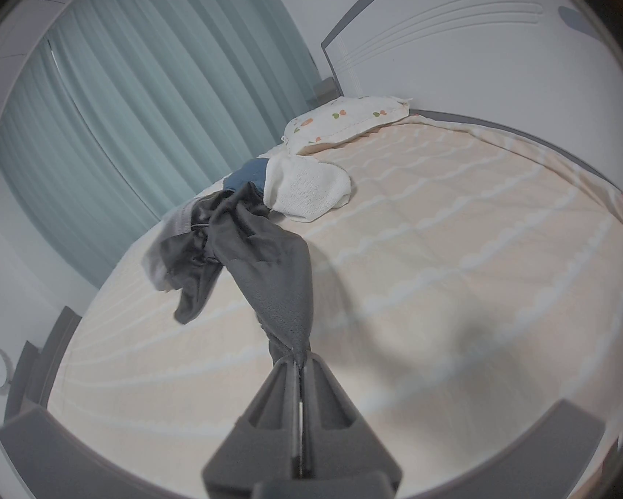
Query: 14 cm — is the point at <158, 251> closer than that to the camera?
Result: no
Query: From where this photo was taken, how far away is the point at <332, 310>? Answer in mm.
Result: 180 mm from the camera.
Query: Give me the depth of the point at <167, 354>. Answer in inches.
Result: About 8.5 in.
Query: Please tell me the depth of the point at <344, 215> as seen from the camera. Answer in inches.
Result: Its depth is about 11.2 in.
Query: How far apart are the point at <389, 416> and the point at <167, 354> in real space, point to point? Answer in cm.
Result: Estimated: 30.3 cm.
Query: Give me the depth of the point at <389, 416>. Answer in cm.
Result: It's roughly 9.9 cm from the lens.
